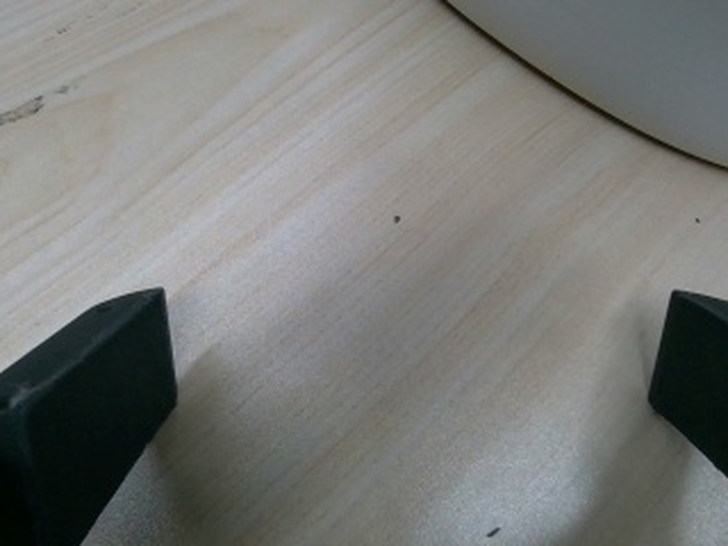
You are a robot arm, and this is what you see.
If you stretched a string from the spot at pixel 183,246 straight to the spot at pixel 269,32, how long would it be? I need it in cm. No need to be exact. Don't use digits. Answer: seven centimetres
So is the spot at pixel 269,32 further from the camera than 9 centimetres, would you say? True or false? Answer: true
What depth would a depth sensor at the camera report for the spot at pixel 142,476? I need it in cm. No need to be exact. Don't use digits. Answer: nine centimetres
Is the spot at pixel 469,324 more than 20 centimetres from where the picture was taken? True or false? Answer: false
